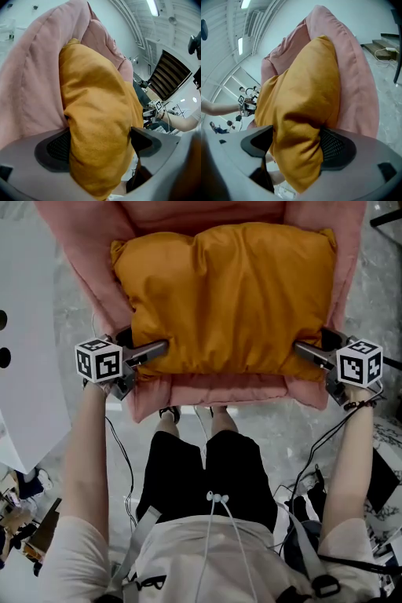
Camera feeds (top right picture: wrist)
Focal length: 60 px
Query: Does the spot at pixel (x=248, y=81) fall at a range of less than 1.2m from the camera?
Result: no
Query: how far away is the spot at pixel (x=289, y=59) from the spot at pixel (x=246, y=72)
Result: 4.42m
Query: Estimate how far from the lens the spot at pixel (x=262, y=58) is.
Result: 3.12m
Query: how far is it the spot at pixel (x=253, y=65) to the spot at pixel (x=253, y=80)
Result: 1.06m
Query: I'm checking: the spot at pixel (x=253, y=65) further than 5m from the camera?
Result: no
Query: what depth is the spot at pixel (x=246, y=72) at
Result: 2.66m
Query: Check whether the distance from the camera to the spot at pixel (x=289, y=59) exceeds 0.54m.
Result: no
